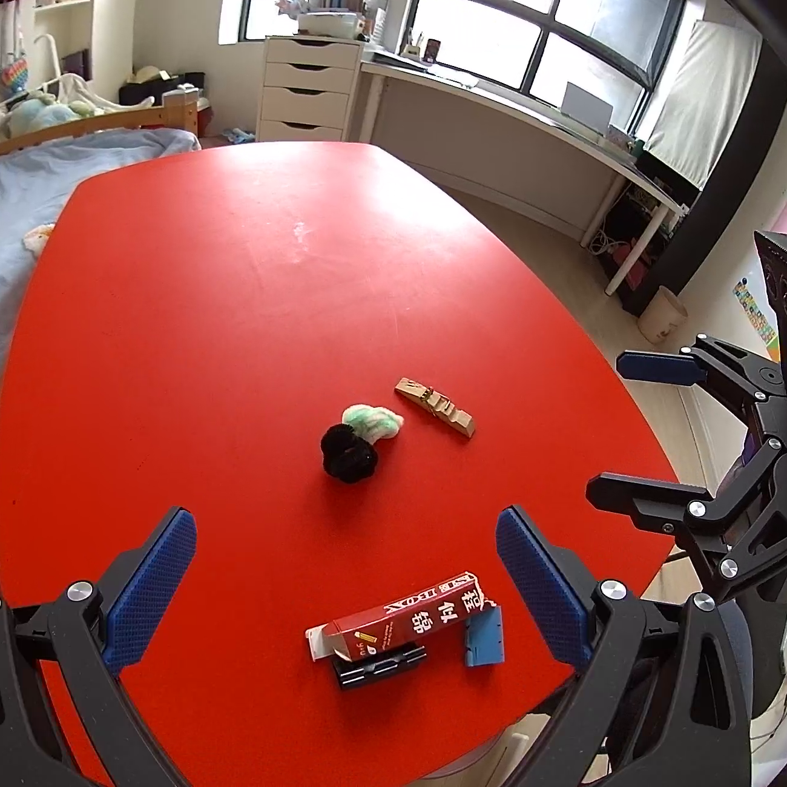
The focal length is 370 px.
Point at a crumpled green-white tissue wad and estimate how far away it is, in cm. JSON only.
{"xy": [372, 421], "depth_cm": 20.7}
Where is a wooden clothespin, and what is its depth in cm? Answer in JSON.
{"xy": [434, 406], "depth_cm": 23.6}
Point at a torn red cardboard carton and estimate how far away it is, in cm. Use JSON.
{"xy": [402, 616], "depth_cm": 15.4}
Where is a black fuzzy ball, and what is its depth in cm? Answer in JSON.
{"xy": [348, 454], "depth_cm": 19.1}
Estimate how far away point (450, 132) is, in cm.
140.5
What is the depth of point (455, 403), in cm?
24.9
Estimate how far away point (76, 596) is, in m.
0.060
